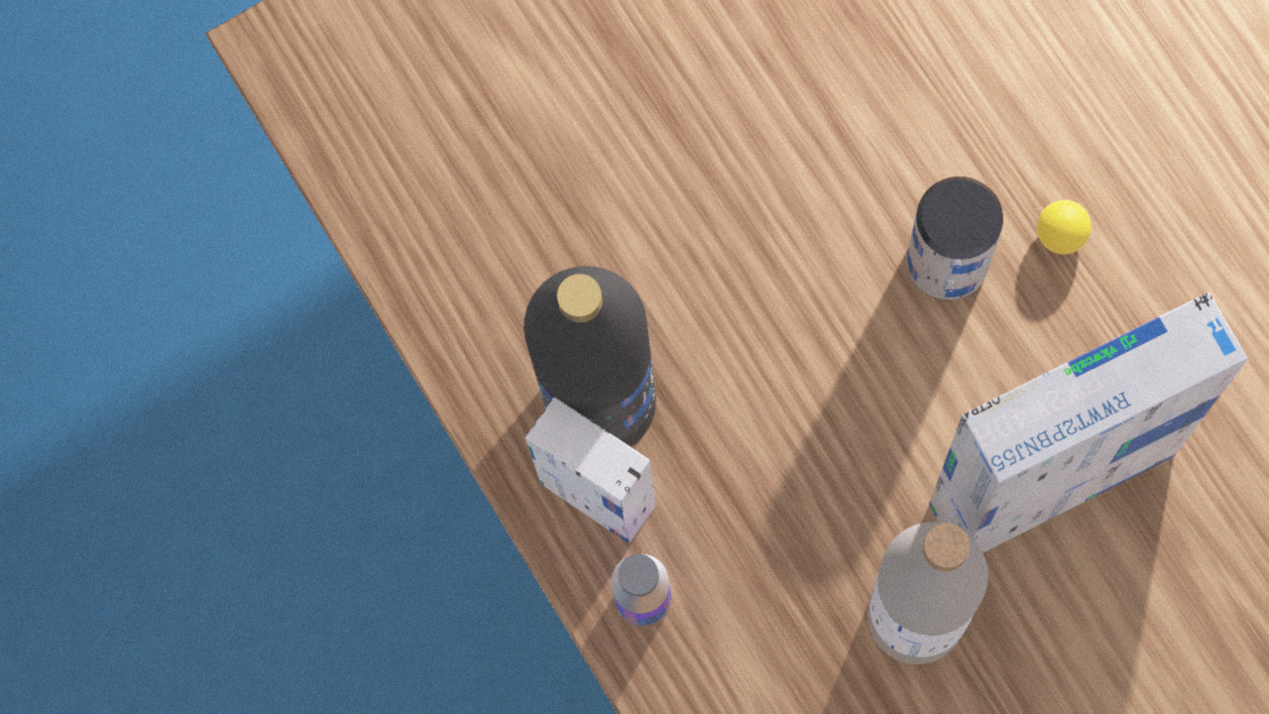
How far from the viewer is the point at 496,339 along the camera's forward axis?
2121 mm

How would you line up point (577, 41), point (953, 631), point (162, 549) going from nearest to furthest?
point (953, 631) → point (577, 41) → point (162, 549)

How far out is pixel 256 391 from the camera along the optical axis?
301.2 centimetres

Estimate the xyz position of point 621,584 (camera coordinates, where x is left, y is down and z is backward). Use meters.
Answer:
(0.010, 0.167, -1.945)

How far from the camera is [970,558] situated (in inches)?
72.47

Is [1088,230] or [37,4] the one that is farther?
[37,4]

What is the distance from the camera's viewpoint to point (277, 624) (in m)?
2.944

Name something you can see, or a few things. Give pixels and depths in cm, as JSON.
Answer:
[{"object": "bottle", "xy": [641, 590], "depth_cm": 194.3}, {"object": "can", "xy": [954, 237], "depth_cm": 200.2}]

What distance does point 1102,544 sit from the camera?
206.2cm

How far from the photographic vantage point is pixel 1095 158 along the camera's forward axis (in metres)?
2.141

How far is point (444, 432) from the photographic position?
2992 mm

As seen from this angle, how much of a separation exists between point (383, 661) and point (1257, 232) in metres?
1.204

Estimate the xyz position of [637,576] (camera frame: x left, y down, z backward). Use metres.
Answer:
(-0.003, 0.161, -1.946)

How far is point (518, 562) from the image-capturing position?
2952mm

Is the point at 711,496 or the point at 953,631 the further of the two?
the point at 711,496

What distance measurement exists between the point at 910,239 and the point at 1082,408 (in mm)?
337

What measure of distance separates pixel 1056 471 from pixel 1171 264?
0.345m

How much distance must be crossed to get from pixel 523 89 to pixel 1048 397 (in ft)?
1.950
